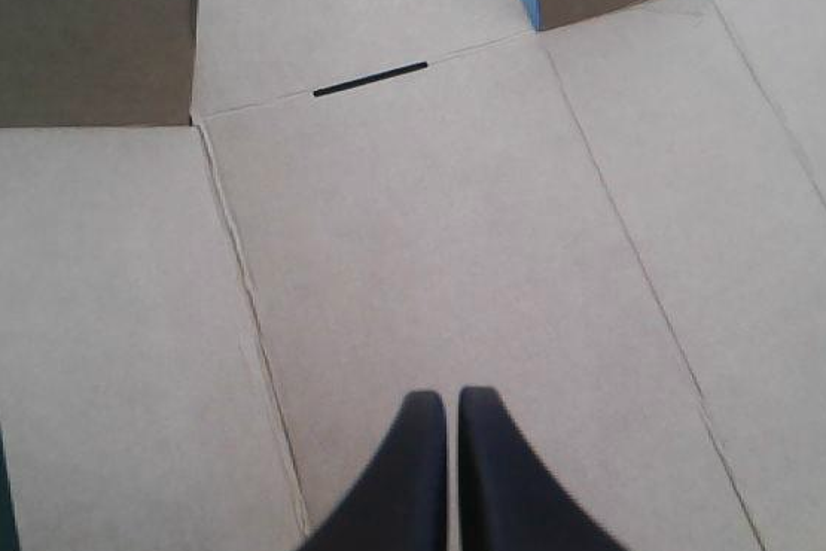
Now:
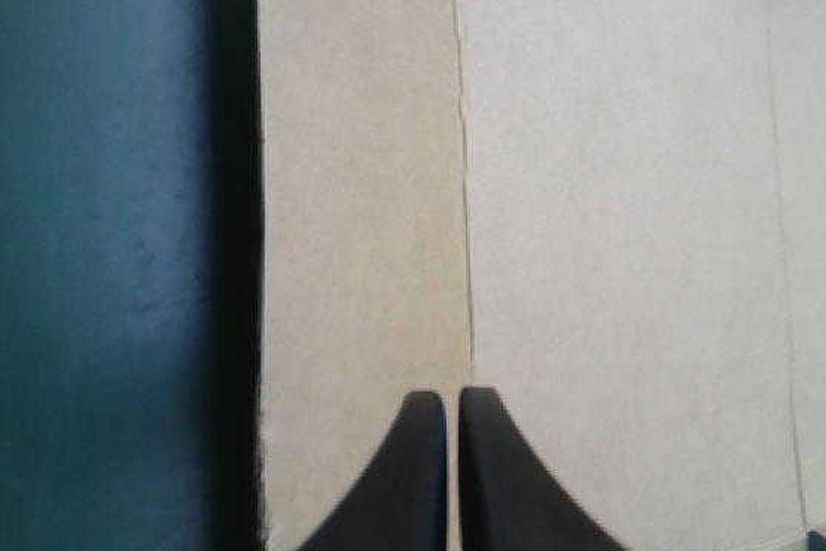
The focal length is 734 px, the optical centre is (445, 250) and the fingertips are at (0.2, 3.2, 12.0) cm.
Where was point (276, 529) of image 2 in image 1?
out of view
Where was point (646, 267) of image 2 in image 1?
[477, 356]
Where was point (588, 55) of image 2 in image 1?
[363, 195]
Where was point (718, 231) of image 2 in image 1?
[556, 296]
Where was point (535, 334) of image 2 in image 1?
[363, 452]
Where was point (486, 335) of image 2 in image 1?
[310, 467]
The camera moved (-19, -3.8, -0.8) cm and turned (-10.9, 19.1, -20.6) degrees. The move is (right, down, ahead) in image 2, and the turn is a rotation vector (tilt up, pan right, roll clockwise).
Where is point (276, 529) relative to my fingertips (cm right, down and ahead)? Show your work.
Match in image 1: out of view, so can't triangulate
Estimated depth ≈ 23.4 cm
Right of the camera = (x - centre x) × depth / focal length = (276 - 445) × 23.4 / 734 = -5.4 cm
Down from the camera = (y - centre y) × depth / focal length = (529 - 250) × 23.4 / 734 = 8.9 cm
Offset = (right, down, depth) - fingertips = (-5.4, 8.9, 23.4) - (0.2, 3.2, 12.0) = (-5.6, 5.7, 11.4) cm
Between the fingers? no
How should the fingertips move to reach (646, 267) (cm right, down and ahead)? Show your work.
Match in image 1: (477, 356)
Lens distortion: small
Corrected for the turn = (477, 356) rotated by (10.9, -19.1, 20.6) degrees = (216, 178)
Parallax in x = 216 - 646 = -430 px
Pixels from centre = 216 - 445 = -229 px
Depth = (focal length × move right - pixels from centre × move ahead) / parallax = (734 × (-19) - (-229) × (-0.8)) / (-430) = (-13946 - 183.2) / (-430) = -14129.2 / (-430) = 32.9 cm
Right of the camera = (x - centre x) × depth / focal length = (646 - 445) × 32.9 / 734 = 9.0 cm
Down from the camera = (y - centre y) × depth / focal length = (267 - 250) × 32.9 / 734 = 0.8 cm
Offset = (right, down, depth) - fingertips = (9.0, 0.8, 32.9) - (0.2, 3.2, 12.0) = (8.8, -2.4, 20.9) cm
Between the fingers? no
